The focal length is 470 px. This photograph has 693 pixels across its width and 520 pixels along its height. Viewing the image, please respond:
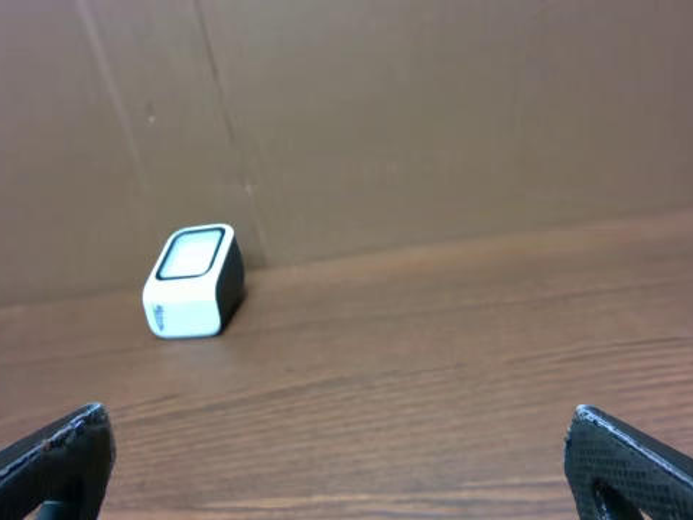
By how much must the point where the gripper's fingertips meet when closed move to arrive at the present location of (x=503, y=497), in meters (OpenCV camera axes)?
(0.096, 0.108, 0.187)

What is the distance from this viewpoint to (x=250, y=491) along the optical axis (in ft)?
1.04

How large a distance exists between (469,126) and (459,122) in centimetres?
1.4

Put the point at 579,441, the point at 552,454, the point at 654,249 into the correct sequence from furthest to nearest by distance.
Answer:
the point at 654,249
the point at 552,454
the point at 579,441

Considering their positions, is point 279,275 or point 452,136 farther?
point 279,275

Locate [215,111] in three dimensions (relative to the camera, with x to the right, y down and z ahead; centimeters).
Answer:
(-16.4, -18.6, 58.3)

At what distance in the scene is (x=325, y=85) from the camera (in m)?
0.56

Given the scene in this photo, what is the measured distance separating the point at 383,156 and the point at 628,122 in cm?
29.3

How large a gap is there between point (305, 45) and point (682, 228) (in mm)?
486

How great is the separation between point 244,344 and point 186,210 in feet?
0.80

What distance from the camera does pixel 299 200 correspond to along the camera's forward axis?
622 mm

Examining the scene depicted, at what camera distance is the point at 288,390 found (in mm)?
408

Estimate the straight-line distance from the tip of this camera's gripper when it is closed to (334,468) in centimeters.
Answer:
25.4

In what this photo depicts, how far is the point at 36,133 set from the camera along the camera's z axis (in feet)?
2.00

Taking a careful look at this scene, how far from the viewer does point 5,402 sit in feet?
1.54

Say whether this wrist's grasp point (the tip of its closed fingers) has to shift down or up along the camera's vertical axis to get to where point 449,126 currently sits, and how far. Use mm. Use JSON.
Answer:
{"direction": "up", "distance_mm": 197}

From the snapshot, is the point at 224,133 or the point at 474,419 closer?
the point at 474,419

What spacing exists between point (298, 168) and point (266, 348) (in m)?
0.25

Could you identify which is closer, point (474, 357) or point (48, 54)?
point (474, 357)

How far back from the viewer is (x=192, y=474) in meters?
0.34

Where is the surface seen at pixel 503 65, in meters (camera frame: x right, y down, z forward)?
(0.180, -0.224, 0.540)

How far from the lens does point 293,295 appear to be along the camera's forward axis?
22.44 inches

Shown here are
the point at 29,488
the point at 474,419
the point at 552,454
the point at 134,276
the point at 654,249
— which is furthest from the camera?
the point at 134,276

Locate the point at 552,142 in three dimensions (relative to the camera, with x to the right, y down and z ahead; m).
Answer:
(0.250, -0.143, 0.571)

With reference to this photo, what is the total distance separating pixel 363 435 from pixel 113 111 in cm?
51.1

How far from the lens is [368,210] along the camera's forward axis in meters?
0.62

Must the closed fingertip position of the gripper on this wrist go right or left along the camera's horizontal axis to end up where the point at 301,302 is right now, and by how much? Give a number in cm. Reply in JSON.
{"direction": "left", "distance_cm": 5.1}
